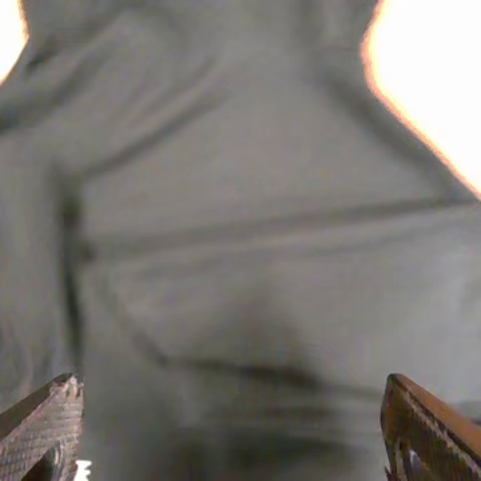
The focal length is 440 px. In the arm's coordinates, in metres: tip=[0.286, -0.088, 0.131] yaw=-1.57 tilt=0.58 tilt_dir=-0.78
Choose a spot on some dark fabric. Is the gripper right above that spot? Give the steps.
Dark fabric: pixel (169, 222)
Where the gripper would land: (116, 291)
Offset right in the image ≈ 0.028 m
Offset up in the image ≈ 0.036 m
Image right, in the arm's axes = (cos(yaw), sin(yaw)) = (cos(-1.57), sin(-1.57)) = (0.001, -1.000)
Image up, in the arm's axes = (-sin(yaw), cos(yaw)) = (1.000, 0.001)
Move = offset right * image right + offset up * image up = 0.028 * (0.001, -1.000) + 0.036 * (1.000, 0.001) = (0.036, -0.028) m
Target = tip + move = (0.286, -0.088) + (0.036, -0.028) = (0.322, -0.116) m
Distance to move = sqrt(0.036^2 + (-0.028)^2) = 0.046 m
Lined up (within 0.02 m)? 0.046 >= 0.02, so no
